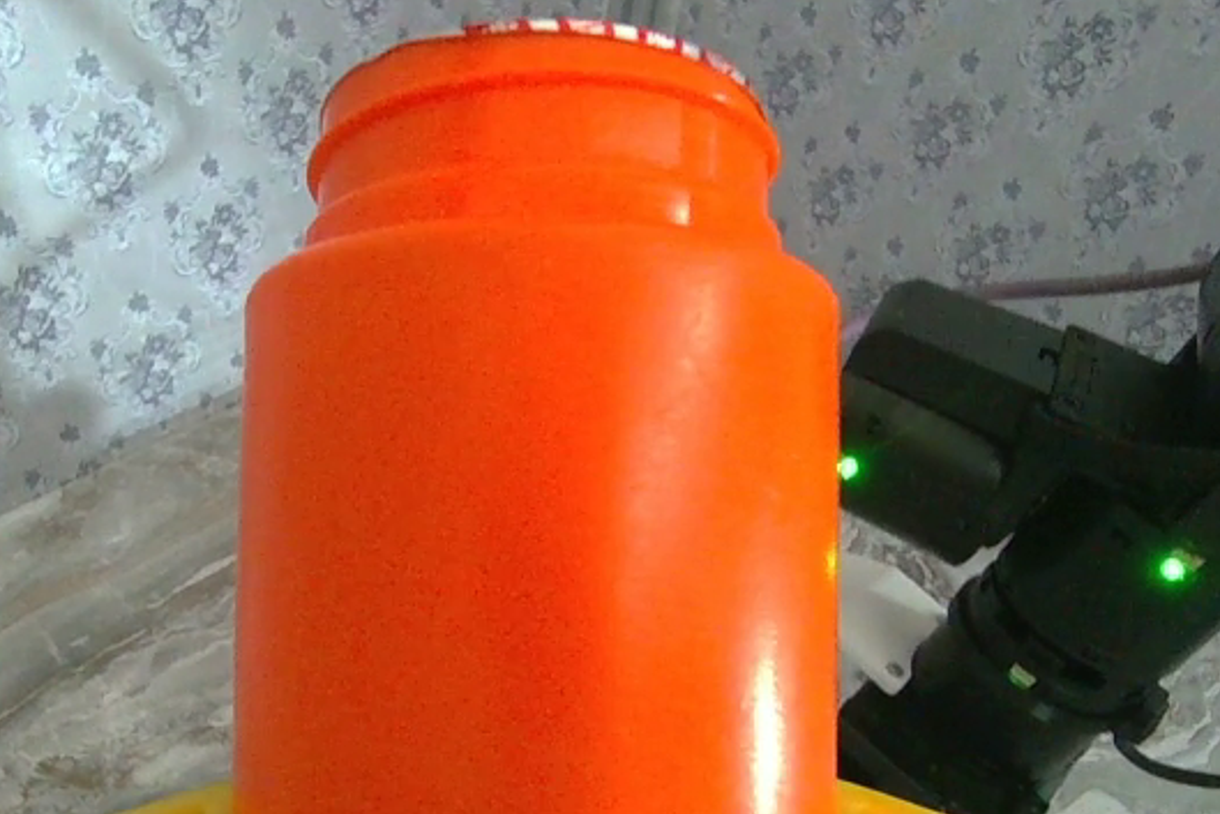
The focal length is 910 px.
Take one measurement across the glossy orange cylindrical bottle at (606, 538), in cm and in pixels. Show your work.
Physical size ≈ 4.6 cm
Opposite edges: (243, 537), (835, 540)
Size in the image = √((835 - 243)² + (540 - 537)²) = 592 px
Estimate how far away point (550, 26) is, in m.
0.065
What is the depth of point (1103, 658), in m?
0.254
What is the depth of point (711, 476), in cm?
6.2
